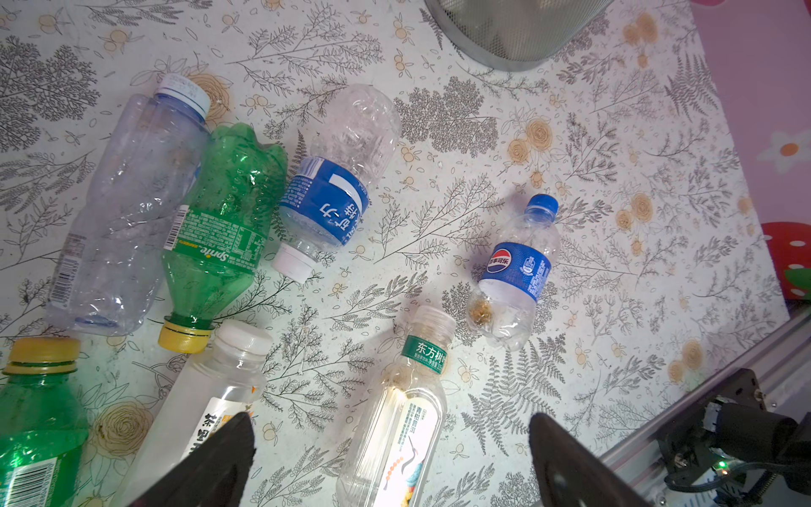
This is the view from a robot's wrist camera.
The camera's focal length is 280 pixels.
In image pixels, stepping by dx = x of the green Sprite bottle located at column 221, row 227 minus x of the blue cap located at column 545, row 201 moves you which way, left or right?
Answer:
left
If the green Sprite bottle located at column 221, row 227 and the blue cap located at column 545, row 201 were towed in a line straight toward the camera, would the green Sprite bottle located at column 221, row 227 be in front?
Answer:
yes
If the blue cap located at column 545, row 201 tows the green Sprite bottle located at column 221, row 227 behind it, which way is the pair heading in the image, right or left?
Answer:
right
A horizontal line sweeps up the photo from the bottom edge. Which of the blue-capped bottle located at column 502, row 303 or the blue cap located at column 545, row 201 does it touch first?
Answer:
the blue-capped bottle
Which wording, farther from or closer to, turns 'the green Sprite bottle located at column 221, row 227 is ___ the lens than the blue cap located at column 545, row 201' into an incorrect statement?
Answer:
farther from
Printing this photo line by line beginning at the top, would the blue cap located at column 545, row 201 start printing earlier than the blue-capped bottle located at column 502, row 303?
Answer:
yes
